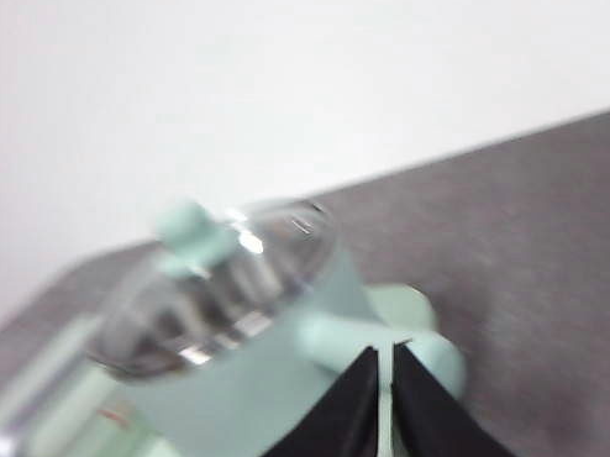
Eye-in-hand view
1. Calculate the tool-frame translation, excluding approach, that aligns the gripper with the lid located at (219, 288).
left 9.4cm, down 7.4cm
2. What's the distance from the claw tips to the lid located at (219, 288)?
approximately 21.8cm
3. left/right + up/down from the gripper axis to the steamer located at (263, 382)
left 6.0cm, down 10.0cm
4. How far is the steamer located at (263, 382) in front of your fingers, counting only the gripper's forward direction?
approximately 12.9cm
